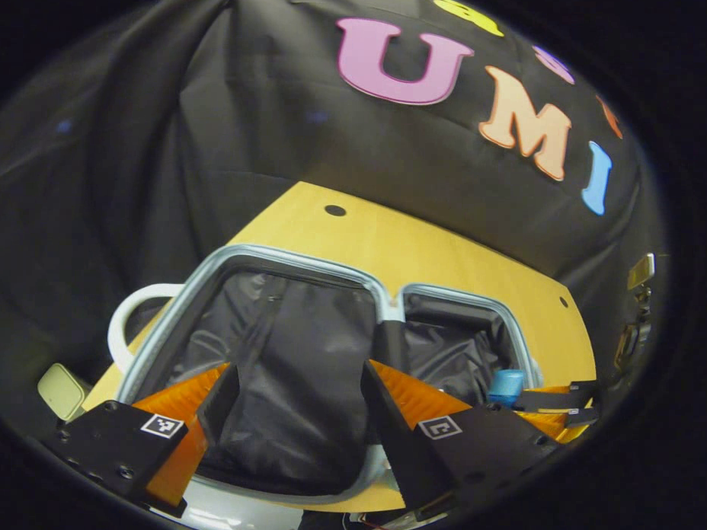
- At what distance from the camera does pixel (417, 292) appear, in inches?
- 12.8in or so.
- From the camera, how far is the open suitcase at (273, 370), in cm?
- I'd say 20.7cm.
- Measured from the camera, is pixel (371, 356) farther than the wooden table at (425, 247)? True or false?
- False
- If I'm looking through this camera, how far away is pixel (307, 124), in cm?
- Pixel (307, 124) sits about 54.4cm away.
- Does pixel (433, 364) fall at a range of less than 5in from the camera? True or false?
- False
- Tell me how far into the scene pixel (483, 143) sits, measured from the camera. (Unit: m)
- About 0.500m from the camera.
